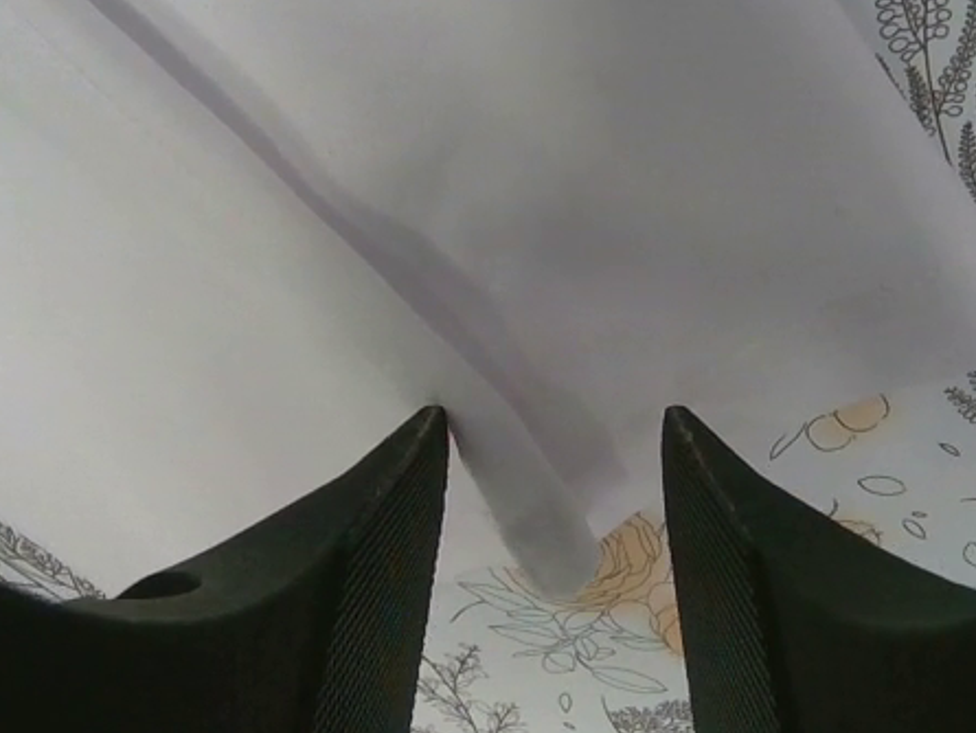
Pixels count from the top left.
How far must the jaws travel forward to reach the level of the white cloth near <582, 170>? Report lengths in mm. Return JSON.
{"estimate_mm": 28}
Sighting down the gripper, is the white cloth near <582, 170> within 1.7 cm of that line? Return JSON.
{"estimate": false}
